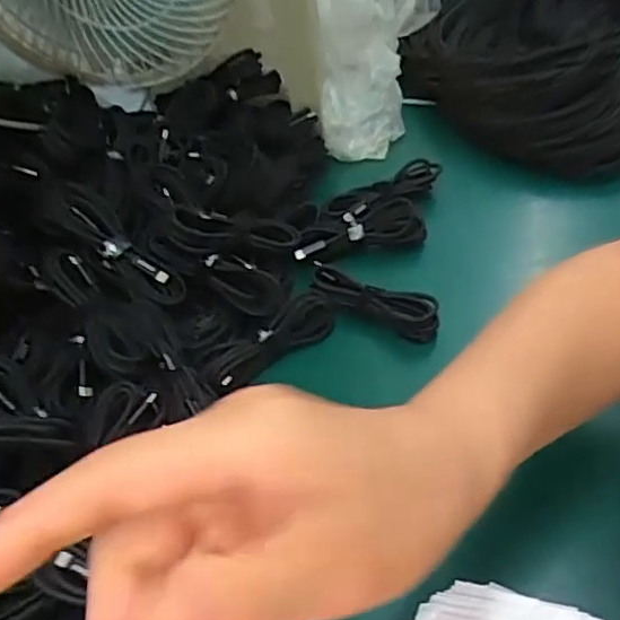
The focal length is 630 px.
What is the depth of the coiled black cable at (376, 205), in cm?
54.7
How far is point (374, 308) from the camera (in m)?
0.472
